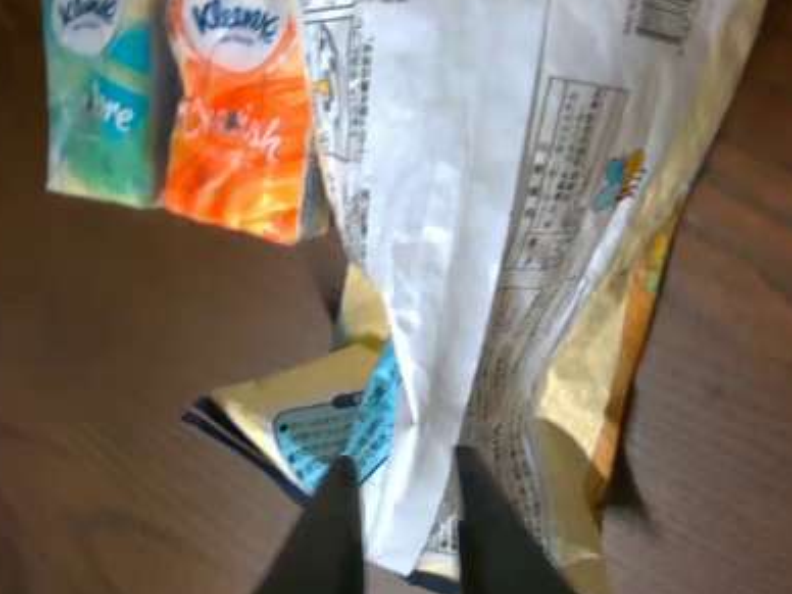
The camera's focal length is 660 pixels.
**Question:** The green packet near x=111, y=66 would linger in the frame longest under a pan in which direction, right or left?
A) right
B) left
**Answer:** B)

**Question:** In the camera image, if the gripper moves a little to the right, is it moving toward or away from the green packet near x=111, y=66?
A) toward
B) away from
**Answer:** B)

